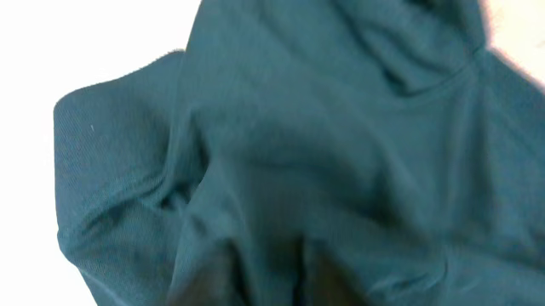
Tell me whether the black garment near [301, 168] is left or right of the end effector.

Right

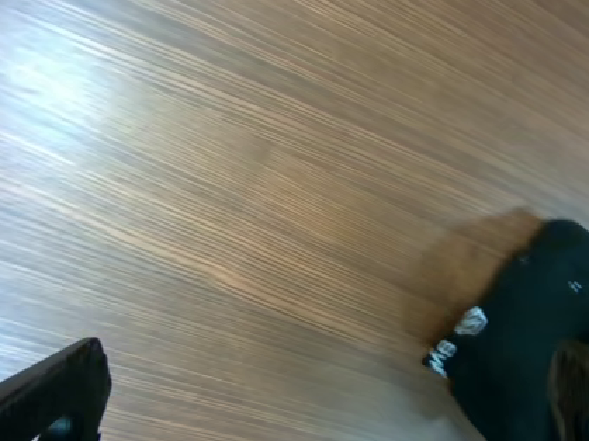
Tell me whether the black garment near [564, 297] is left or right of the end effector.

Right

